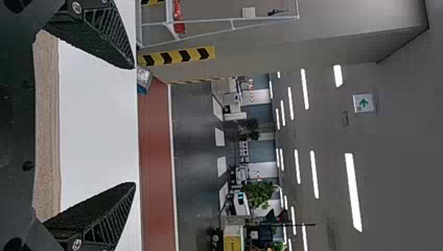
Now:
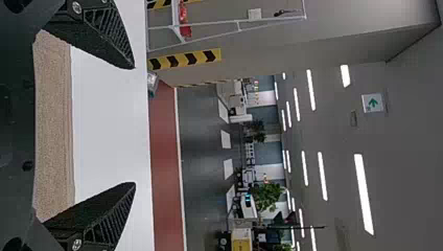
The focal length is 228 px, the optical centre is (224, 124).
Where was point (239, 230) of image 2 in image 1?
[232, 227]
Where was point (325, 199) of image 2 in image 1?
[316, 197]
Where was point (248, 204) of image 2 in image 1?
[240, 201]
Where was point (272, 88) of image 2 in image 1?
[266, 86]
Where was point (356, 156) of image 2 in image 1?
[347, 155]
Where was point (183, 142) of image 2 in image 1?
[176, 140]
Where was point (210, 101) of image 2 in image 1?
[204, 99]
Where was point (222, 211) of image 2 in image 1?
[214, 209]
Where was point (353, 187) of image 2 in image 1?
[344, 186]
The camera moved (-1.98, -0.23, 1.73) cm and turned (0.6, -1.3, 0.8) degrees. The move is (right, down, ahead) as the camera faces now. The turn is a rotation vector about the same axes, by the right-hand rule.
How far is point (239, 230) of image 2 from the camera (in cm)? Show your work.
In image 1: (232, 227)
Lens distortion: small
Corrected for the turn = (232, 227) rotated by (-0.6, 1.3, -0.8) degrees = (239, 230)
Shift in x = 239 - 239 = 0 px, too small to triangulate
Depth by eye ~ 506.5 cm
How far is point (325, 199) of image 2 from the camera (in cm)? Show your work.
In image 1: (316, 197)
Lens distortion: small
Corrected for the turn = (316, 197) rotated by (-0.6, 1.3, -0.8) degrees = (323, 199)
Shift in x = 323 - 325 = -2 px, too small to triangulate
Depth by eye ~ 598.3 cm
